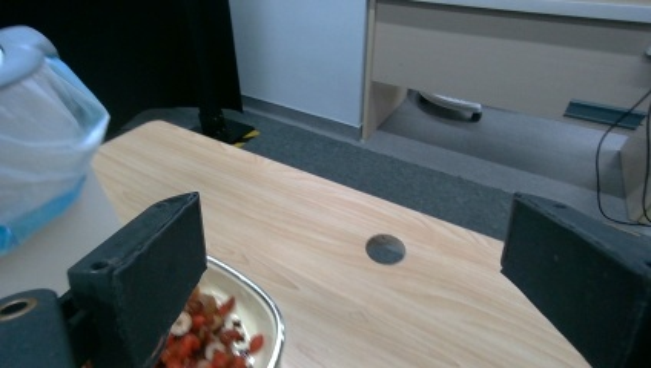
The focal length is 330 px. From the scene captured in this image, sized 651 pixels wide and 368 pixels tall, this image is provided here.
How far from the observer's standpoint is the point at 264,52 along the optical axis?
1761 mm

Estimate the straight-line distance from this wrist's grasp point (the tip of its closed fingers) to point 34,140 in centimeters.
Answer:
24.5

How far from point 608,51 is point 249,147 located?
4.799 ft

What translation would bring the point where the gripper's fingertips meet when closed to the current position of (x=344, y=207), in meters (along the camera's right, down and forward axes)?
(0.020, 0.028, 0.365)

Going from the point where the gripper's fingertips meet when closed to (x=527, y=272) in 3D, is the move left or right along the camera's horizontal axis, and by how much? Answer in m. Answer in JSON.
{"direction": "right", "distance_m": 0.041}

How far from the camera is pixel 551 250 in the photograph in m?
0.074

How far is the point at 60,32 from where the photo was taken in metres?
1.320

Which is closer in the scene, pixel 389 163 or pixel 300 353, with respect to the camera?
pixel 300 353

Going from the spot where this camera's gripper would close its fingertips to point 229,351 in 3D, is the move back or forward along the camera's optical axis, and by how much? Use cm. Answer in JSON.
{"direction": "forward", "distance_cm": 10.0}

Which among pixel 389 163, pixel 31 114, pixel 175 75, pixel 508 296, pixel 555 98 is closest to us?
pixel 31 114

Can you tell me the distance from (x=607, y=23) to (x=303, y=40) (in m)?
1.150

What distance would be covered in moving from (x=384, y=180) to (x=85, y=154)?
1308 millimetres

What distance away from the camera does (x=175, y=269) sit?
0.246 feet

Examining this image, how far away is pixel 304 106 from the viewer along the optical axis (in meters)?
1.825

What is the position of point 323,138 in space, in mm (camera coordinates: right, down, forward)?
(-8, -238, 1767)

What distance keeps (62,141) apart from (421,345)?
14.00 inches

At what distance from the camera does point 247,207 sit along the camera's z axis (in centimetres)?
48.0

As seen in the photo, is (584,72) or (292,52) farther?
(292,52)

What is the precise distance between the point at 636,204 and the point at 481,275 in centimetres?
138.1

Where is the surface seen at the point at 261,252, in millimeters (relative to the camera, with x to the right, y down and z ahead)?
(-78, 86, 416)

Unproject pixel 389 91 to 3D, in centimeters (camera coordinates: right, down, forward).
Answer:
(35.4, -50.8, 182.6)

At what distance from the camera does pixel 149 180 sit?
53.5 cm

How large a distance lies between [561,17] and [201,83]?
1456 mm

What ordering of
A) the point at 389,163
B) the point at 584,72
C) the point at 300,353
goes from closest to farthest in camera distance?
the point at 300,353 < the point at 584,72 < the point at 389,163

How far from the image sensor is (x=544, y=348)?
32.0 cm

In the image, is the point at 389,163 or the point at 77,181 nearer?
the point at 77,181

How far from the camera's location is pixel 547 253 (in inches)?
2.96
